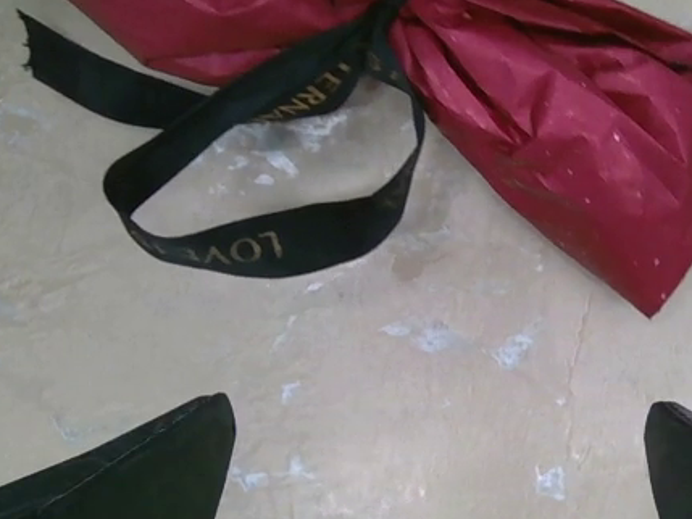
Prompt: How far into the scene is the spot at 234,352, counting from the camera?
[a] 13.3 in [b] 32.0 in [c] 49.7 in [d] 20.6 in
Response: [a]

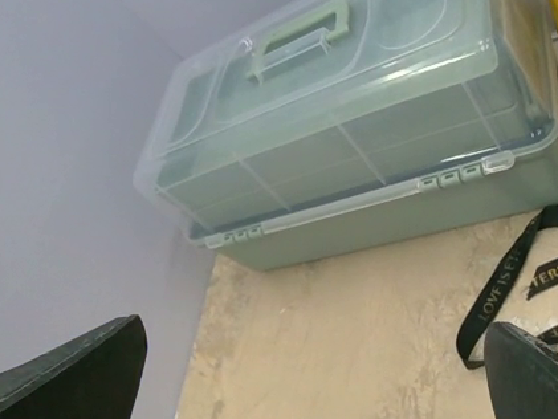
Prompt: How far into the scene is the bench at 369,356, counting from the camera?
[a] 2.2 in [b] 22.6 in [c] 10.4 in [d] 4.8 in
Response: [b]

